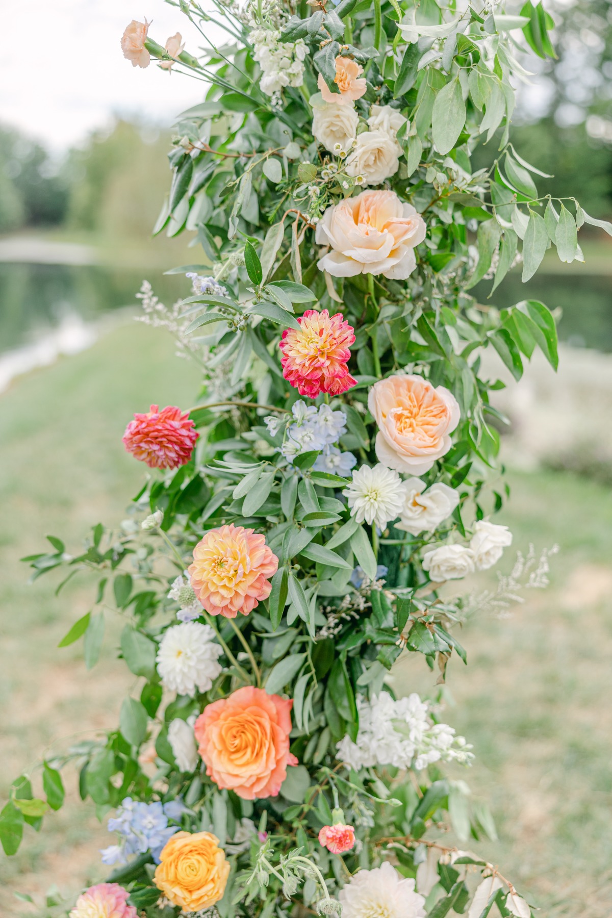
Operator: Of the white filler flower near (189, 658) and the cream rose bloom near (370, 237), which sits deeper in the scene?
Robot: The white filler flower
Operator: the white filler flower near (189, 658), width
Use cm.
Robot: 6.0 cm
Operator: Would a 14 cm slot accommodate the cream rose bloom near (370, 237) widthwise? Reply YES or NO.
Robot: YES
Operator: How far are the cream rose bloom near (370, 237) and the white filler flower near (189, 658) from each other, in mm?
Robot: 413 mm
